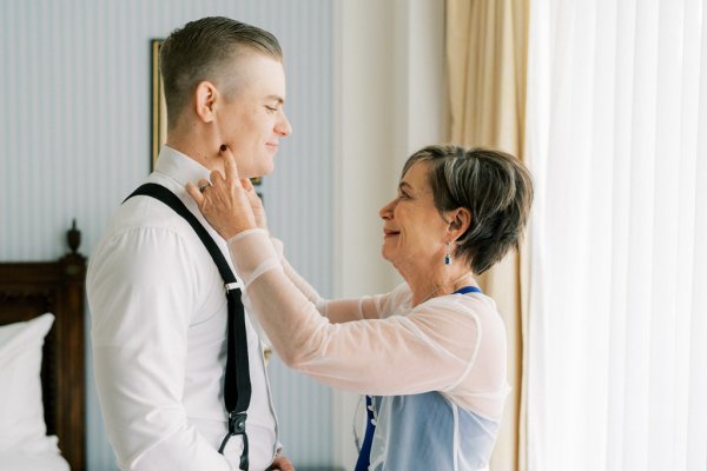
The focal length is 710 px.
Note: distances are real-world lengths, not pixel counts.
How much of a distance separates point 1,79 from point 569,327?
2551mm

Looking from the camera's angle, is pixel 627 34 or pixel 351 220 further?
pixel 351 220

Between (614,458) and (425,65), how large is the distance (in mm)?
1737

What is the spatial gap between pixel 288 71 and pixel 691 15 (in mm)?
1925

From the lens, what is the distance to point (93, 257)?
1.27 metres

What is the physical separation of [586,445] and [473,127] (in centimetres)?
119

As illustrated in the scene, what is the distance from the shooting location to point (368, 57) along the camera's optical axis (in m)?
3.19

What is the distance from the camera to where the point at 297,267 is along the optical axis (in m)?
3.25

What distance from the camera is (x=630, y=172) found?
1833mm

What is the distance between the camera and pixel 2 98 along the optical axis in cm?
306

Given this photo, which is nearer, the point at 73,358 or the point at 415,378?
the point at 415,378

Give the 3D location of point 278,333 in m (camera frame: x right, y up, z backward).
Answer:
(-0.14, -0.18, -1.31)

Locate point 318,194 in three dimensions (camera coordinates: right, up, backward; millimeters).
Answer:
(-160, 187, -3256)

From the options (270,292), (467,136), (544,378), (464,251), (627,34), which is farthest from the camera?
(467,136)

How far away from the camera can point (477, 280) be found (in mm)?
2533

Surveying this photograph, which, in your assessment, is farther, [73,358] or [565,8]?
[73,358]

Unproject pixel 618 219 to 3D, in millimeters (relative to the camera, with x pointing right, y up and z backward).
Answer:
(712, 43, -1900)

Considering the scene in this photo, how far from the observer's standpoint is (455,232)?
1539 millimetres

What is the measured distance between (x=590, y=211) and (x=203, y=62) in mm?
1194

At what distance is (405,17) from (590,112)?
3.91 ft

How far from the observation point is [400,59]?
10.2ft

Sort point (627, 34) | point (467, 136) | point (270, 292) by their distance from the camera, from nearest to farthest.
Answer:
point (270, 292) → point (627, 34) → point (467, 136)

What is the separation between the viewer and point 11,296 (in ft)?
9.88
